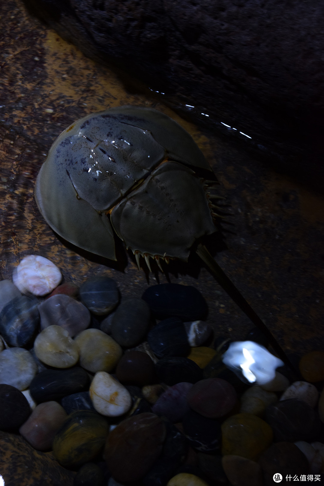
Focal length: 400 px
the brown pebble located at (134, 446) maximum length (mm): 83
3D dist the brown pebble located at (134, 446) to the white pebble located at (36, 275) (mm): 246
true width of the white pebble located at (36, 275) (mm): 65
